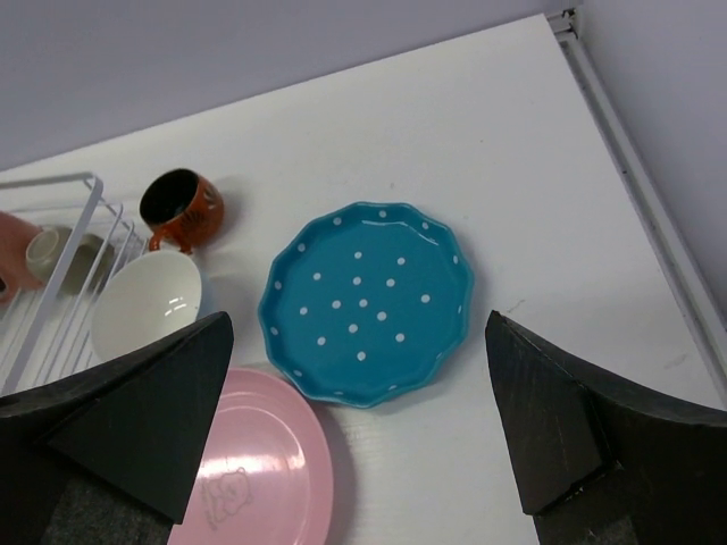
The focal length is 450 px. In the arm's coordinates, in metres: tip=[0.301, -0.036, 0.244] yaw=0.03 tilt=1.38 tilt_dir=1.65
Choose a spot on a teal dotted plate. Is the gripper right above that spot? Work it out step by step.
Teal dotted plate: pixel (365, 309)
Going straight down, the gripper lands at: (447, 432)
Offset right in the picture ≈ -0.065 m
Offset up in the picture ≈ 0.107 m
Picture right, in the arm's axes = (cos(yaw), sin(yaw)) = (cos(0.03), sin(0.03)) = (1.000, 0.030)
Picture up, in the arm's axes = (-sin(yaw), cos(yaw)) = (-0.030, 1.000)
Move = offset right * picture right + offset up * picture up = -0.065 * (1.000, 0.030) + 0.107 * (-0.030, 1.000) = (-0.068, 0.105) m
New position = tip + move = (0.301, -0.036) + (-0.068, 0.105) = (0.233, 0.069) m
Distance to move = sqrt((-0.068)^2 + 0.105^2) = 0.125 m
Lined up (within 0.02 m)? 0.125 >= 0.02, so no
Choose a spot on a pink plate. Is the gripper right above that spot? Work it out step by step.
Pink plate: pixel (264, 487)
Going straight down, the gripper lands at: (447, 432)
Offset right in the picture ≈ -0.150 m
Offset up in the picture ≈ -0.039 m
Picture right, in the arm's axes = (cos(yaw), sin(yaw)) = (cos(0.03), sin(0.03)) = (1.000, 0.030)
Picture up, in the arm's axes = (-sin(yaw), cos(yaw)) = (-0.030, 1.000)
Move = offset right * picture right + offset up * picture up = -0.150 * (1.000, 0.030) + (-0.039) * (-0.030, 1.000) = (-0.149, -0.043) m
New position = tip + move = (0.301, -0.036) + (-0.149, -0.043) = (0.152, -0.079) m
Distance to move = sqrt((-0.149)^2 + (-0.043)^2) = 0.155 m
Lined up (within 0.02 m)? 0.155 >= 0.02, so no
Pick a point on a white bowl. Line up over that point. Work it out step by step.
White bowl: pixel (157, 295)
Going straight down, the gripper lands at: (447, 432)
Offset right in the picture ≈ -0.273 m
Offset up in the picture ≈ 0.133 m
Picture right, in the arm's axes = (cos(yaw), sin(yaw)) = (cos(0.03), sin(0.03)) = (1.000, 0.030)
Picture up, in the arm's axes = (-sin(yaw), cos(yaw)) = (-0.030, 1.000)
Move = offset right * picture right + offset up * picture up = -0.273 * (1.000, 0.030) + 0.133 * (-0.030, 1.000) = (-0.277, 0.125) m
New position = tip + move = (0.301, -0.036) + (-0.277, 0.125) = (0.024, 0.089) m
Distance to move = sqrt((-0.277)^2 + 0.125^2) = 0.304 m
Already lined up (within 0.02 m)? 0.304 >= 0.02, so no
